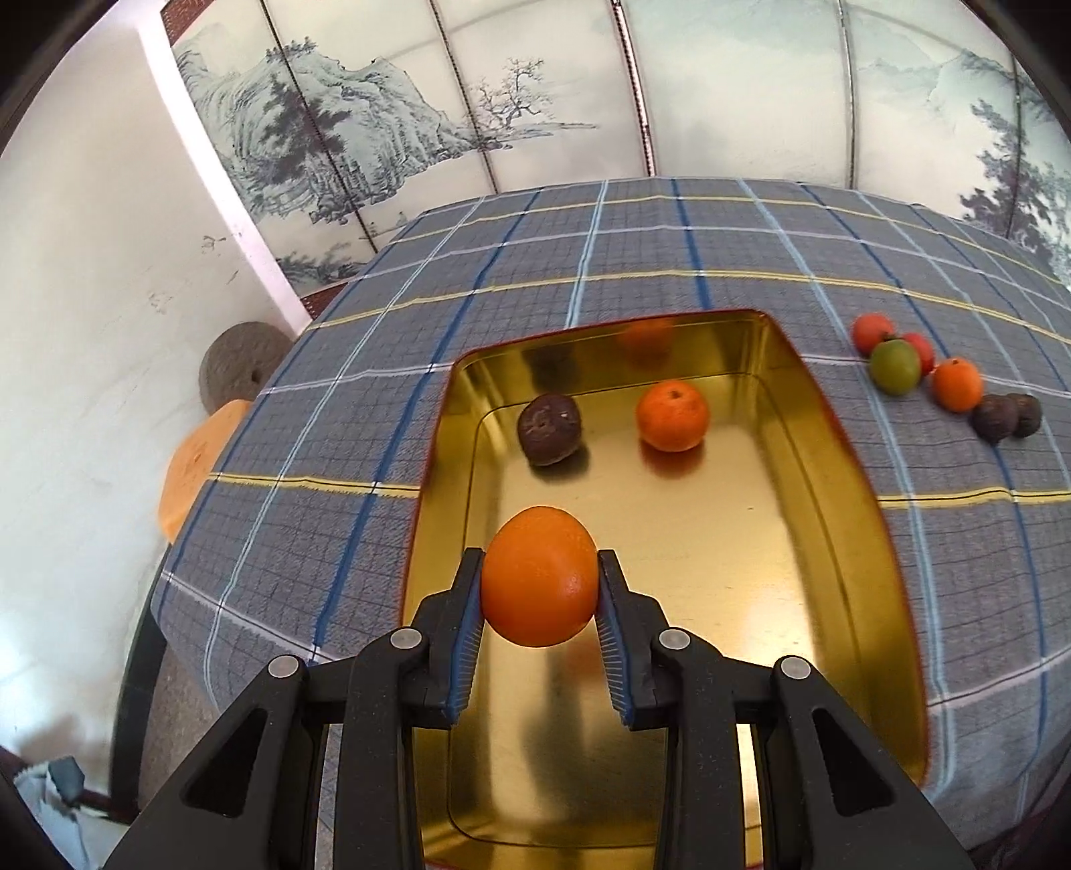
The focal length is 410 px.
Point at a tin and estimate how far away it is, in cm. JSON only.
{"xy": [864, 509], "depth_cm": 12.0}
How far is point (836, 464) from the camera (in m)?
0.141
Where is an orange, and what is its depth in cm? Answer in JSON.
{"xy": [539, 584], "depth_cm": 9.6}
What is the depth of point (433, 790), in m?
0.123
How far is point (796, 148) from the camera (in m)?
0.587
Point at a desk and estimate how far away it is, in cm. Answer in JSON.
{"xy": [603, 268], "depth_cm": 34.5}
